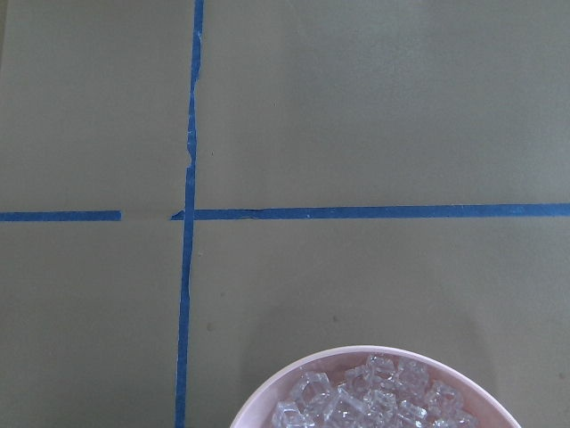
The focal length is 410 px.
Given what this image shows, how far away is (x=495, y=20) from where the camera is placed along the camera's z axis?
35.0 centimetres

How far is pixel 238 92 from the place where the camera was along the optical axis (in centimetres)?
39.3

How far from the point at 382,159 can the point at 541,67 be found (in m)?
0.148

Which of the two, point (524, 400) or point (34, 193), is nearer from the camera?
point (524, 400)

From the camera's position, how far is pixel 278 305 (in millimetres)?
362

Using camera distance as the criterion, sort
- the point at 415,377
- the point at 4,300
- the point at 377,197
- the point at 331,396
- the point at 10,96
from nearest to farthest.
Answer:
the point at 415,377 → the point at 331,396 → the point at 377,197 → the point at 4,300 → the point at 10,96

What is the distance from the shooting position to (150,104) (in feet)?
1.350

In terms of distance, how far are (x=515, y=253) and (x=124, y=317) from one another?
0.349 meters

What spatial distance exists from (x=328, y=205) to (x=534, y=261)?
17.0 centimetres

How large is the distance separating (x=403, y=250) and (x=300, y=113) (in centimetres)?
15.2

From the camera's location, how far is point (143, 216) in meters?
0.399

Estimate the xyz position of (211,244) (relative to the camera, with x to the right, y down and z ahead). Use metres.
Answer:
(-0.069, 0.030, 0.381)

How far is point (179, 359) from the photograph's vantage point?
37.6 centimetres

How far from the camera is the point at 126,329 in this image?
390mm

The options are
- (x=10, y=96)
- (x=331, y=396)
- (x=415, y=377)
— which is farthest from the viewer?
(x=10, y=96)

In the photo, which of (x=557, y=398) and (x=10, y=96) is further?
(x=10, y=96)

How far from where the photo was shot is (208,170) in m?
0.390

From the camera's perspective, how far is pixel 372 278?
1.143 ft

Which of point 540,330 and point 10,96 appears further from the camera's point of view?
point 10,96

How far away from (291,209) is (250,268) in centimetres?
6.5

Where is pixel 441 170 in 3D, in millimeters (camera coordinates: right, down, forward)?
(130, -35, 346)

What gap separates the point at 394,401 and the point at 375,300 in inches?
3.15

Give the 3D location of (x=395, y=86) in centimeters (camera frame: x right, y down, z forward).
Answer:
(9.6, -11.0, 36.2)
